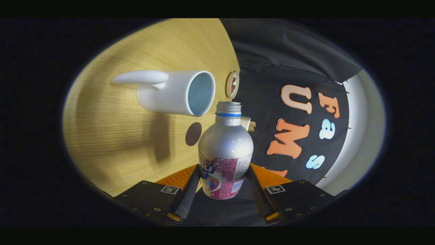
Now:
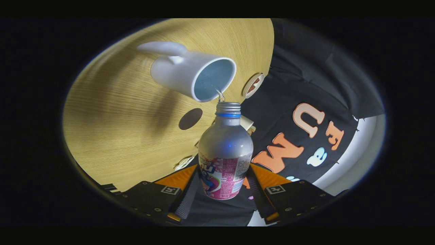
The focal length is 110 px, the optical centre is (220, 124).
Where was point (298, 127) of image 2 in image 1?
[293, 108]
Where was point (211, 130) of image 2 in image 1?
moved
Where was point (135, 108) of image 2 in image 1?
[140, 141]
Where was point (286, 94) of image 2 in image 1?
[267, 81]
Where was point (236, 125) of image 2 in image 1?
moved
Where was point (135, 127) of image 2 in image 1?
[147, 158]
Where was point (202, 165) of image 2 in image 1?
on the gripper
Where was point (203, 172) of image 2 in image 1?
on the gripper
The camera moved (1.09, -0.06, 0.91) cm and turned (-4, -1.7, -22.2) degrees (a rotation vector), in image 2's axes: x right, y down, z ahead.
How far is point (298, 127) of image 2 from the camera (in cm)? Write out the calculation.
Match in image 1: (293, 108)
Lens distortion: too large to triangulate
Depth: about 64.1 cm
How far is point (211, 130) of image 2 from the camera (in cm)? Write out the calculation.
Match in image 1: it moved, so can't triangulate
Depth: about 11.9 cm
